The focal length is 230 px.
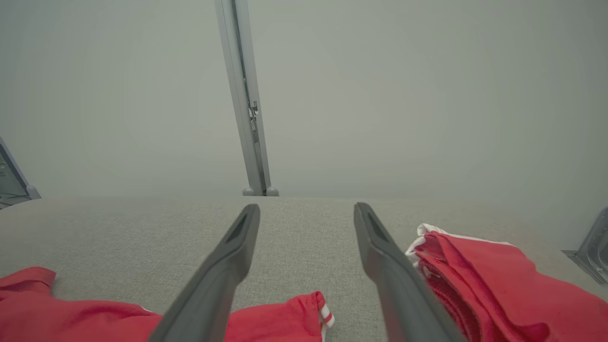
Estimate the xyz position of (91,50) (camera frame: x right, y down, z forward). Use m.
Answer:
(-0.587, -0.390, 0.622)

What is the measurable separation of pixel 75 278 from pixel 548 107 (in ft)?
3.026

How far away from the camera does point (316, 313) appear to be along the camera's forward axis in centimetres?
18.2

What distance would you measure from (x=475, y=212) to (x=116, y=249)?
0.533 m

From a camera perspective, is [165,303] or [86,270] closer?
[165,303]

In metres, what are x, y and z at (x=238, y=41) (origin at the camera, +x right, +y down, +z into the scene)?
(-0.163, -0.376, 0.583)

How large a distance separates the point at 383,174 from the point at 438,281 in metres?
0.502

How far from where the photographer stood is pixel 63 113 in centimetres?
72.8

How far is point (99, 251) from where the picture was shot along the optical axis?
0.310 m

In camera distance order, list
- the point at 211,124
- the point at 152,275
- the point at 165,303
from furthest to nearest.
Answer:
the point at 211,124 > the point at 152,275 > the point at 165,303

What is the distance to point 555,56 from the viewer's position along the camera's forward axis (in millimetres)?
470

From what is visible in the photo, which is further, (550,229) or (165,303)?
(550,229)

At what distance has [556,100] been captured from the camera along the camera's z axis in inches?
19.91

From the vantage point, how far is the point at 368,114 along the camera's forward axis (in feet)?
1.965

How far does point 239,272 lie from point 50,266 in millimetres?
374

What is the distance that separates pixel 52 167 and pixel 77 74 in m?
0.418

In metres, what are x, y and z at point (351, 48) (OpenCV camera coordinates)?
(0.112, -0.330, 0.540)

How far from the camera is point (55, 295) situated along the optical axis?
0.245 metres

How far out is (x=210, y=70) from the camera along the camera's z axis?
0.608 meters

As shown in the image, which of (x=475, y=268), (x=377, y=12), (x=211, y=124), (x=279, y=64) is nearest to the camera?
(x=475, y=268)

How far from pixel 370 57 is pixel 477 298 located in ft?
1.790

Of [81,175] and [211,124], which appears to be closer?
[211,124]

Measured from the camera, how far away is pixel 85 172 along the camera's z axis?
826 millimetres
